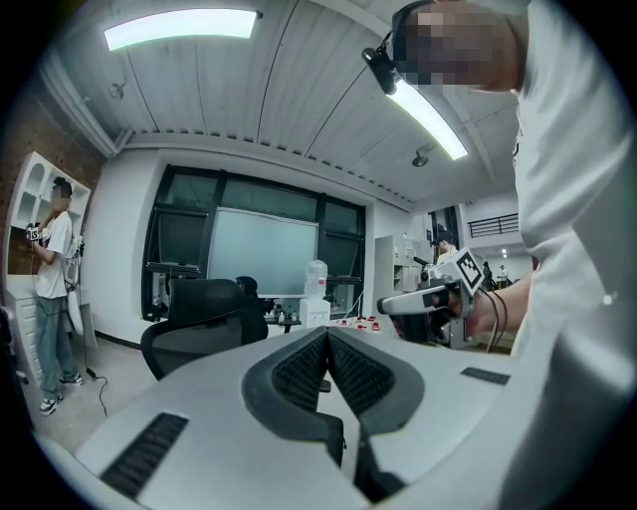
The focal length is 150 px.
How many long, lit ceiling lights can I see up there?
Two
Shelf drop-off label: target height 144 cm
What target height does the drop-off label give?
The label gives a target height of 144 cm.
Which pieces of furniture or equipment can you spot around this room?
Black mesh chair, water dispenser, white shelves, ceiling lights
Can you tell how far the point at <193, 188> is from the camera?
181 centimetres.
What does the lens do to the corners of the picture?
It leaves them dark and rounded.
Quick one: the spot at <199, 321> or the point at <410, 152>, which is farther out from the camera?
It would be the point at <410, 152>.
